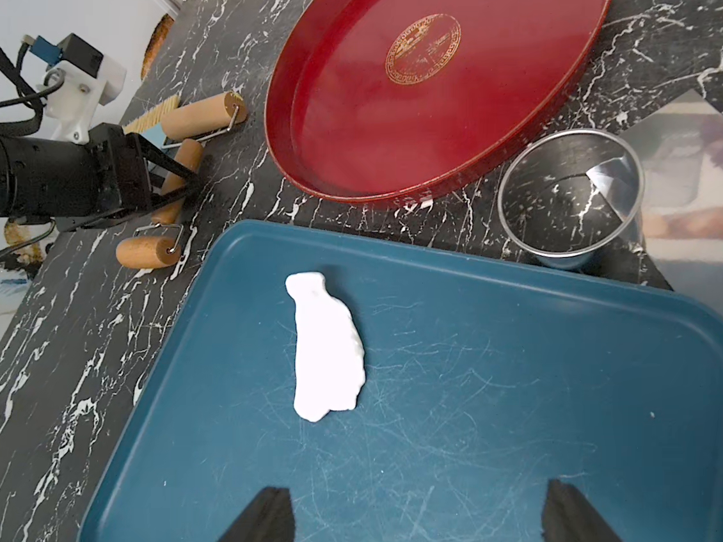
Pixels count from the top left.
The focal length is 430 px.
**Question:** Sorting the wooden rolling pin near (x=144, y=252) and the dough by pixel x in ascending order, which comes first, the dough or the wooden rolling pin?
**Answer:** the wooden rolling pin

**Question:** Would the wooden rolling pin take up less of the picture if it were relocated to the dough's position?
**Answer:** no

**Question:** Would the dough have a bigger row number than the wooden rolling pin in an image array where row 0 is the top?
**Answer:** yes

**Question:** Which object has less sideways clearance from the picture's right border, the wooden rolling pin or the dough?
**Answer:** the dough

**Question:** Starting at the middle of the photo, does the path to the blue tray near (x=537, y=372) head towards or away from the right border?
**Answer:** towards

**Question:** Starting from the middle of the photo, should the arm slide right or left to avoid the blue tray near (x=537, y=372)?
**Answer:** left

